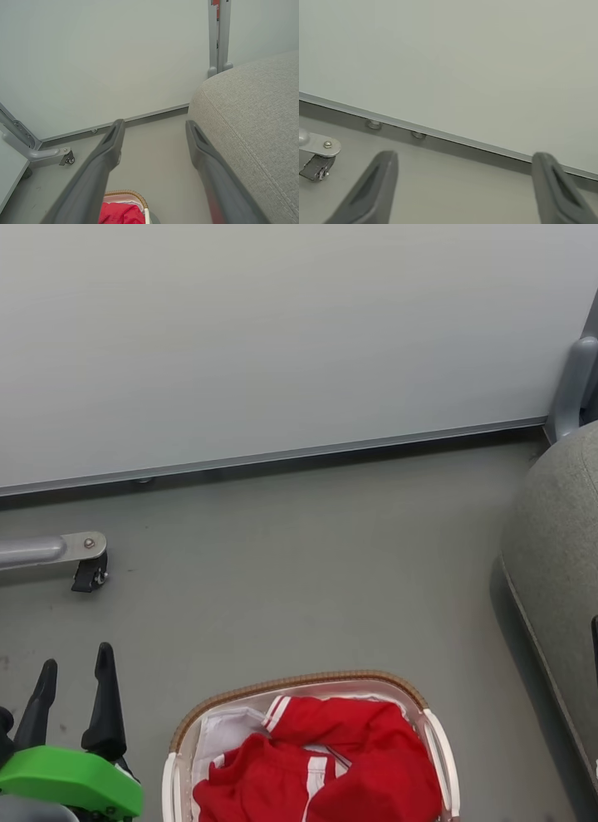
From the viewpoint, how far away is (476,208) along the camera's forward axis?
0.720 meters

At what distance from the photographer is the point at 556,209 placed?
82mm

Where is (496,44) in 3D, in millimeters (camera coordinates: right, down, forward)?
(90, -127, 633)

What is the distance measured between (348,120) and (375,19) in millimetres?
289

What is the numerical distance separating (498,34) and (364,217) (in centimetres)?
57.9

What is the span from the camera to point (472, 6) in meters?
0.591

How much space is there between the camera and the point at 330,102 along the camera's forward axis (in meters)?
0.704

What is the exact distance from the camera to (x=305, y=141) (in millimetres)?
600

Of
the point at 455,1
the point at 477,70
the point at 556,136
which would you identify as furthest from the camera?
the point at 556,136

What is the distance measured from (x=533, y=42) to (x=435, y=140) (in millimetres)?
356

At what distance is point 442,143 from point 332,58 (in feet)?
1.138

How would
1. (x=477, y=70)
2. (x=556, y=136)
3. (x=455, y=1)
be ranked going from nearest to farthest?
(x=455, y=1) → (x=477, y=70) → (x=556, y=136)

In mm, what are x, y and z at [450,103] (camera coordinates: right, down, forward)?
(4, -18, 710)

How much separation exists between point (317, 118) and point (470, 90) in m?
0.360

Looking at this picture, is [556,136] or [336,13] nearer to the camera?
[336,13]

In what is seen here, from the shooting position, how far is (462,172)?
79.2cm

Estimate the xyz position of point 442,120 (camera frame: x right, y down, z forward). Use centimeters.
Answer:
(-1.2, 1.8, 73.7)

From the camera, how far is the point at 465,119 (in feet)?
2.411

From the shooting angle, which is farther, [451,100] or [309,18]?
[451,100]

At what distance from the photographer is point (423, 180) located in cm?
73.1

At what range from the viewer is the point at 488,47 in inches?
25.03

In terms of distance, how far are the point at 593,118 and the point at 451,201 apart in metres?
0.368

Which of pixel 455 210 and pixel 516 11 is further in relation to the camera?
pixel 455 210
